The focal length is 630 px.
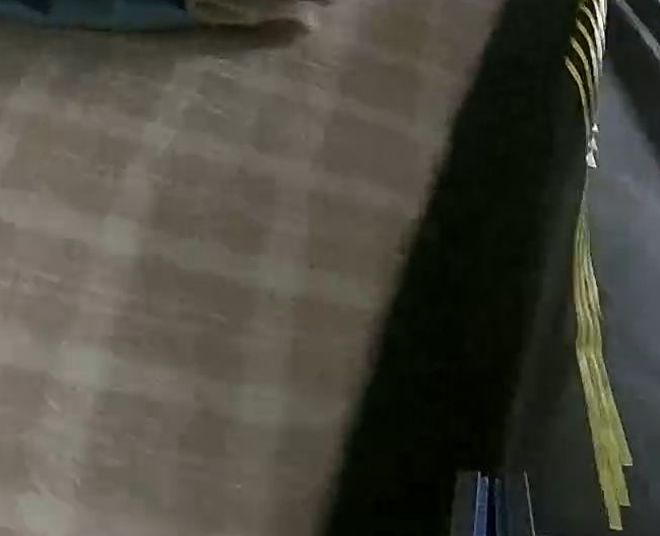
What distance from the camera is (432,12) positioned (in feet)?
1.049

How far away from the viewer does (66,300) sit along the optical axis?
0.185m

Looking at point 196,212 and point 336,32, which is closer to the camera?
point 196,212

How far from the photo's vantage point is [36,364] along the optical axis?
0.172m

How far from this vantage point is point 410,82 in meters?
0.283

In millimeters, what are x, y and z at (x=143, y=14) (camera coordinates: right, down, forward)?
(-84, -105, 241)

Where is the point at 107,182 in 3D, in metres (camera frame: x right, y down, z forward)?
(-0.080, -0.030, 0.209)

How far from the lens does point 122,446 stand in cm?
16.9

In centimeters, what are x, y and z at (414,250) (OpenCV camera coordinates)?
(3.1, -0.7, 23.0)

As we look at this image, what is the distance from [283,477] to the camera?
0.582ft

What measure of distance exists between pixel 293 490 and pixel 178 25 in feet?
0.630

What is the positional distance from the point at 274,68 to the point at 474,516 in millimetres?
214

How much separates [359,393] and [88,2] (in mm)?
194

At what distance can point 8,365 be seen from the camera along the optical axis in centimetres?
16.9

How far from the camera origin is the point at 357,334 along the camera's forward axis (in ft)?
0.685

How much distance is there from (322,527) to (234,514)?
2.6 cm

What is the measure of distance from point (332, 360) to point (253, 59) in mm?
139

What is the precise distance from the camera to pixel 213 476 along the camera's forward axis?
17.2cm

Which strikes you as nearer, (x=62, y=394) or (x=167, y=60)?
(x=62, y=394)

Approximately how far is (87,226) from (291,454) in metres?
0.100

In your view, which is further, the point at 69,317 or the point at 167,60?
the point at 167,60
